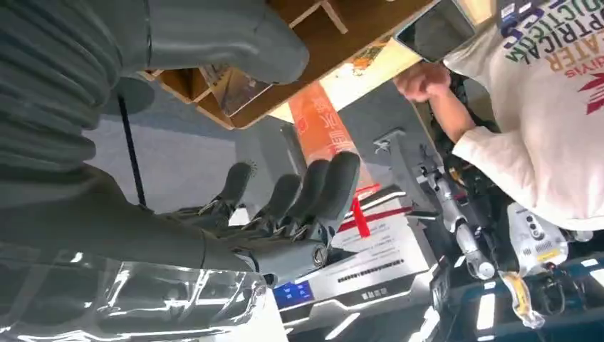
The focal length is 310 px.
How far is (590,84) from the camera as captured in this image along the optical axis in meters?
0.553

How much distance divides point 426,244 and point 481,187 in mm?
4331

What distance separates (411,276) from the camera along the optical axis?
18.393 ft

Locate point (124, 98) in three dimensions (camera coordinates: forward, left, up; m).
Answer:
(1.424, 0.833, 0.351)

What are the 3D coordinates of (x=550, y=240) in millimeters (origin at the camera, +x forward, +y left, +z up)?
(1563, -1269, -342)

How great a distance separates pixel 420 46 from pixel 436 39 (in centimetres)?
2.4

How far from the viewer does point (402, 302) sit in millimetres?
5614

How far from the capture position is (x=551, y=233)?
1570mm

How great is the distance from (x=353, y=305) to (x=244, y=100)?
6186 millimetres

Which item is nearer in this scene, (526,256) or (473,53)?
(473,53)

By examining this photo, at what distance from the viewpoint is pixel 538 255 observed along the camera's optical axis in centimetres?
155.6

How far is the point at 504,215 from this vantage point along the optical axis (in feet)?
5.366

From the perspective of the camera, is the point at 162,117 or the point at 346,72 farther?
the point at 162,117

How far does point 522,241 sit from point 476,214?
0.252 metres

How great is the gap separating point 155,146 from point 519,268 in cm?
217.7

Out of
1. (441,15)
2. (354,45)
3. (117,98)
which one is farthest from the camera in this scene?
(117,98)

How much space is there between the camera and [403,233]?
5.704 m

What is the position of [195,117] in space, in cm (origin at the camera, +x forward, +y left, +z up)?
(179.8, 62.9, 33.2)

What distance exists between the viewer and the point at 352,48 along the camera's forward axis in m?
0.176

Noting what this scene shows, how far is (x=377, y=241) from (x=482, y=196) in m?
4.207

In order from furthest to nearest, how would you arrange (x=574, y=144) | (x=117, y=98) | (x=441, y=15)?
(x=117, y=98) > (x=574, y=144) > (x=441, y=15)

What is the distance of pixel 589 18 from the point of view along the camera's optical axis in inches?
22.23
